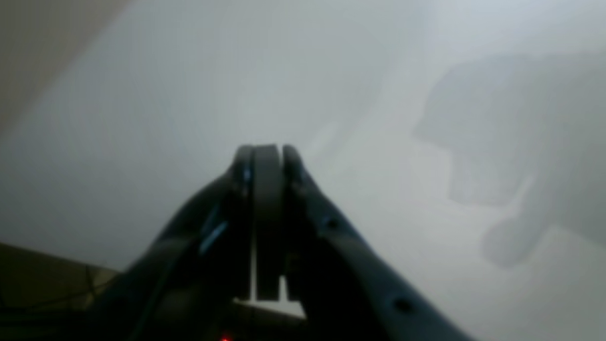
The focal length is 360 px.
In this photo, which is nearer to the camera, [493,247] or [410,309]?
[410,309]

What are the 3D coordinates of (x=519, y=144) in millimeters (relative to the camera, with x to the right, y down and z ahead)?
(107, -13, 195)

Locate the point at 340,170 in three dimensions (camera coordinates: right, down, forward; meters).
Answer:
(0.020, 0.000, 0.203)

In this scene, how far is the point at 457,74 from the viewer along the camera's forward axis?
0.215m

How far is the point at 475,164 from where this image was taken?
0.194m

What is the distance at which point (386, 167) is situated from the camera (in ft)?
0.655

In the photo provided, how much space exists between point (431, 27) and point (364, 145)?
0.086 metres

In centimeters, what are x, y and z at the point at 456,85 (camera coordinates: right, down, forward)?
(8.4, -4.7, 21.3)

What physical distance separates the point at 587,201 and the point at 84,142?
0.289 metres

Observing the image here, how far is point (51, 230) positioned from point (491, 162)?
25.8cm

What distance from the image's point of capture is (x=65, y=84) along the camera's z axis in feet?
0.856

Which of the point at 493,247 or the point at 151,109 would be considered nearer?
the point at 493,247

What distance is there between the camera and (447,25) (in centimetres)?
22.8

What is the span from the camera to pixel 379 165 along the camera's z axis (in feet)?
0.658

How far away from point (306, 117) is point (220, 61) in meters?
0.077

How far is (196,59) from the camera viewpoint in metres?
0.250

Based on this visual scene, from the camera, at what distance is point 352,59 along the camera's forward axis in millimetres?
229

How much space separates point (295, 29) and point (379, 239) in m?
0.148

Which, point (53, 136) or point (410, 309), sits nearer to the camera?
point (410, 309)

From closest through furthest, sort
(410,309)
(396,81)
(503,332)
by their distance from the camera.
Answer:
1. (410,309)
2. (503,332)
3. (396,81)

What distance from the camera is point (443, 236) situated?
0.183 meters

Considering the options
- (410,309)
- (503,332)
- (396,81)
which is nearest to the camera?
(410,309)

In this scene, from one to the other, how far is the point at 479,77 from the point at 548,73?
3.3cm
